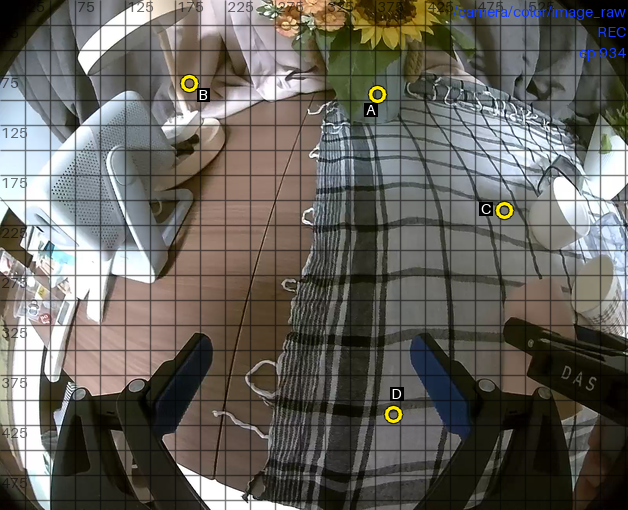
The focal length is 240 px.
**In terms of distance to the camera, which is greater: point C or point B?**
point B

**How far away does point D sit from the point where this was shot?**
approx. 14.3cm

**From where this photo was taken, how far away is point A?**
approx. 25.9cm

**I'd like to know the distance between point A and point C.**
approx. 22.1cm

